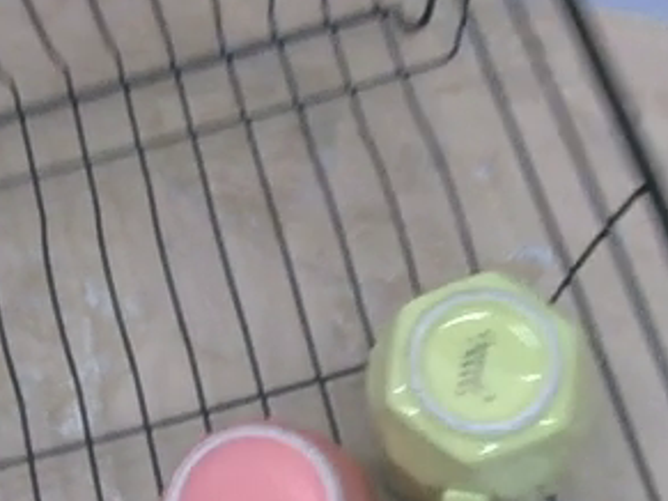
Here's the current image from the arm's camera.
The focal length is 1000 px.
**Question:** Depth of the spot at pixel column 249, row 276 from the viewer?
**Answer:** 47.4 cm

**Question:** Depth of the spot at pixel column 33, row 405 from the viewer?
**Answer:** 45.4 cm

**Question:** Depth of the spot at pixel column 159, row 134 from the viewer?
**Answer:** 50.3 cm

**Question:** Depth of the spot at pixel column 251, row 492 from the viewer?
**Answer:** 31.5 cm

